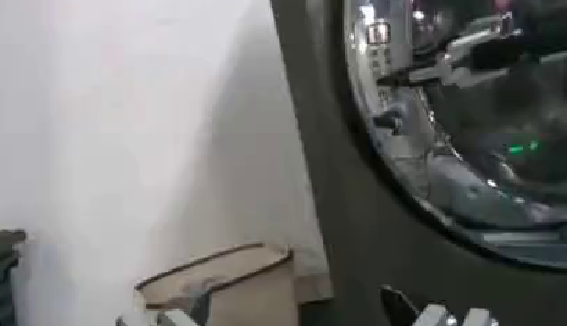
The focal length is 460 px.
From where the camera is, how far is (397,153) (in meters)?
0.517

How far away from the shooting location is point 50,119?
1.303m

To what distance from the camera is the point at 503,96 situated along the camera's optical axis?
528mm

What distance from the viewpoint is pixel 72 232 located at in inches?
52.28

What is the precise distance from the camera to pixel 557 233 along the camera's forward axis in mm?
507

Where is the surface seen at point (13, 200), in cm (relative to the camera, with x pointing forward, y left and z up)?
(132.8, 79.6, -11.1)

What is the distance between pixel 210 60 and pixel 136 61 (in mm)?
205

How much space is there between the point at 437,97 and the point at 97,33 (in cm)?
105.6

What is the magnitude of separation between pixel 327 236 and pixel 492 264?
19.7 cm

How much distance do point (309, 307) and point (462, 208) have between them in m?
0.877

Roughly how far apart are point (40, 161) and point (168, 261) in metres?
0.467

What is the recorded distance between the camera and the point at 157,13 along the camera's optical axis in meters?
1.266

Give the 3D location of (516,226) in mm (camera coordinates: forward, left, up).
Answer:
(508, -260, -72)

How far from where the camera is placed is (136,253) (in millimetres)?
1325

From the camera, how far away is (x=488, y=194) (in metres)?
0.511

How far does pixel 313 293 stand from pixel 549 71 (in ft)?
3.133

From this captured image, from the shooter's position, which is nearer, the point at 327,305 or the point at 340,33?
the point at 340,33

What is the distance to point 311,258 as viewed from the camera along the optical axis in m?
1.304

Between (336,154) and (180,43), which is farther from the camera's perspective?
(180,43)

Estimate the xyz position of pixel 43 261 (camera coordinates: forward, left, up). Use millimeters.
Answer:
(1340, 718, -295)

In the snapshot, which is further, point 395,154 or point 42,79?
point 42,79
